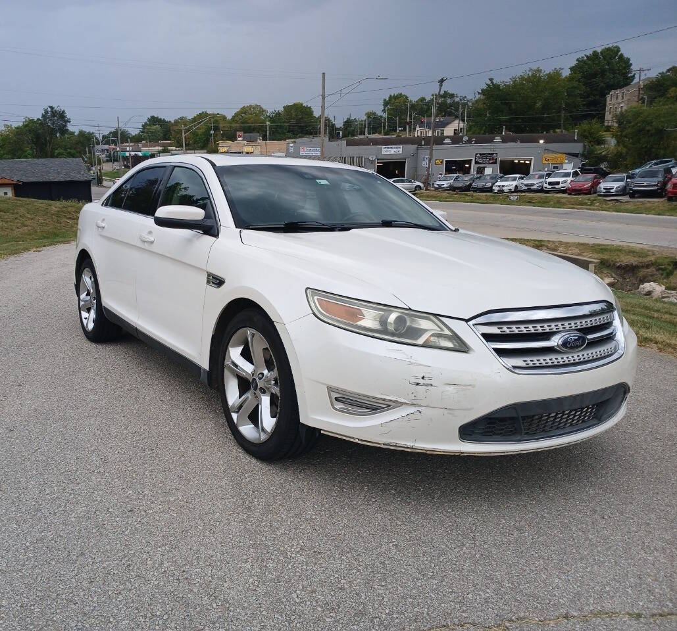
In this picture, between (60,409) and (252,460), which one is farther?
(60,409)

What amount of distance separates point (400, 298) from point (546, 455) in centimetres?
152

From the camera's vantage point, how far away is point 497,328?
3.15 m

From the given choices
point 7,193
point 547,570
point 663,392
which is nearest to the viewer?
point 547,570

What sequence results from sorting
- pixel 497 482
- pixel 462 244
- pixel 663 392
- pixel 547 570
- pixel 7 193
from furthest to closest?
pixel 7 193
pixel 663 392
pixel 462 244
pixel 497 482
pixel 547 570

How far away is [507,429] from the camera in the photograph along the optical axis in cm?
318

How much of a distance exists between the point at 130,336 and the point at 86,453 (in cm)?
274

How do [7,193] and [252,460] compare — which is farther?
[7,193]

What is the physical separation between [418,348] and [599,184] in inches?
1816

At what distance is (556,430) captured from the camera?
130 inches

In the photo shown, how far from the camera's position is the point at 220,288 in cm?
394

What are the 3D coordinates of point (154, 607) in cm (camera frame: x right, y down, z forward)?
(-68, 109, 251)

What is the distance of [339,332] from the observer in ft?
10.4

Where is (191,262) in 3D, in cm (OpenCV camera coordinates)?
(-94, -34, 428)

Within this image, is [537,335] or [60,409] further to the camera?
[60,409]

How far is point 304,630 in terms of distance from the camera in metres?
2.39

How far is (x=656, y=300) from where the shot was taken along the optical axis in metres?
10.4

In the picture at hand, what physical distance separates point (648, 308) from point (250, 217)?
22.0ft

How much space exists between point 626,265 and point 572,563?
1282cm

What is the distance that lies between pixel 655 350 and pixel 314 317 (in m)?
4.47

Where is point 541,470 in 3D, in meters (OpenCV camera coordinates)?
(1.13, 0.86, 3.74)

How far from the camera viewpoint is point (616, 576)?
2750 mm

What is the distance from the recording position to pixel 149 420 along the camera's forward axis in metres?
4.39
